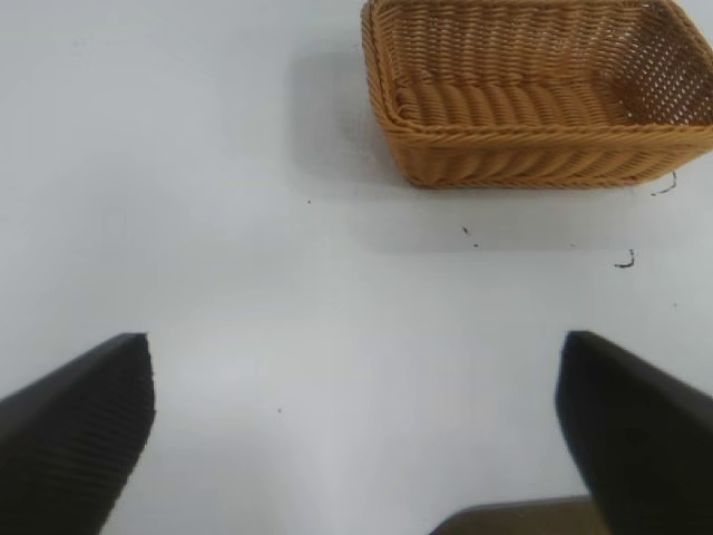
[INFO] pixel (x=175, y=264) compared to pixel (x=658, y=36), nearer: pixel (x=175, y=264)
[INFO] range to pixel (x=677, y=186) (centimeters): 41.0
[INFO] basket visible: true
